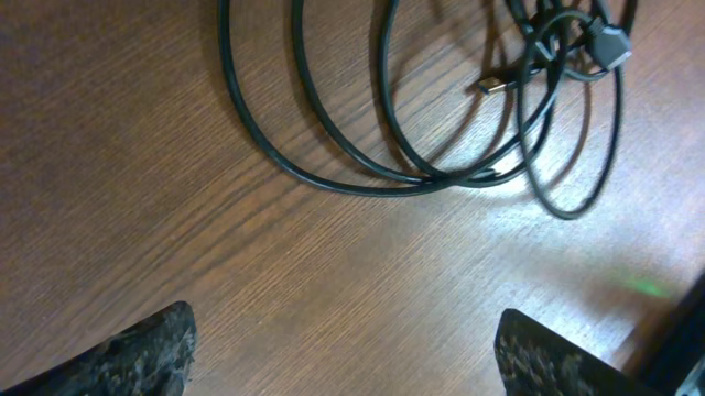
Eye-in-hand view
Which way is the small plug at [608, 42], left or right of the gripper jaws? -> Right
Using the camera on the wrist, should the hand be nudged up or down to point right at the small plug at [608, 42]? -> Up
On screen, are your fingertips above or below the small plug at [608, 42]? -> Below
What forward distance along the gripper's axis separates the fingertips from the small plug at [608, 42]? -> About 18.8 centimeters
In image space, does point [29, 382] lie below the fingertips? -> Yes
